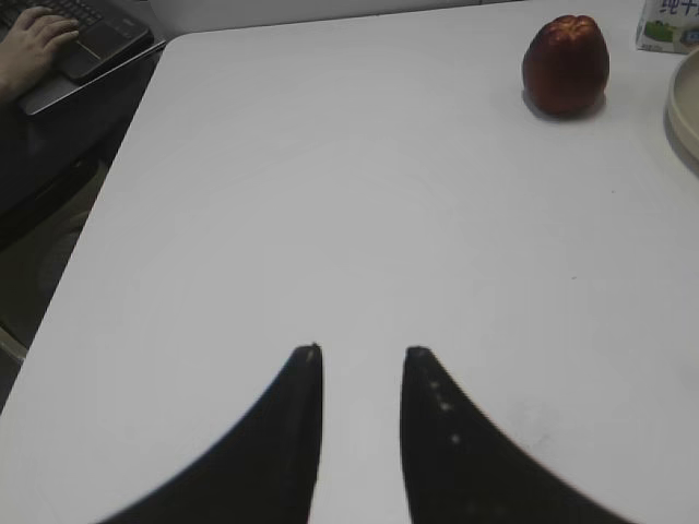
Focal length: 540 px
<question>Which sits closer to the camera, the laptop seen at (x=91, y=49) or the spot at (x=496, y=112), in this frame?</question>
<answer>It looks like the spot at (x=496, y=112) is nearer.</answer>
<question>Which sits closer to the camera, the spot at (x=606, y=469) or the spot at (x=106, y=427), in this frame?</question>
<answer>It looks like the spot at (x=606, y=469) is nearer.</answer>
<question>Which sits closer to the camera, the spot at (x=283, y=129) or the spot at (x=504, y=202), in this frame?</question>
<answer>It looks like the spot at (x=504, y=202) is nearer.</answer>
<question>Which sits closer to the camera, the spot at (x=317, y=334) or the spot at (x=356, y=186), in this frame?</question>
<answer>It looks like the spot at (x=317, y=334) is nearer.</answer>
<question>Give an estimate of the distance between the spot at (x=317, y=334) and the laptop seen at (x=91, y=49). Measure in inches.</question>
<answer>My estimate is 21.5 inches.</answer>
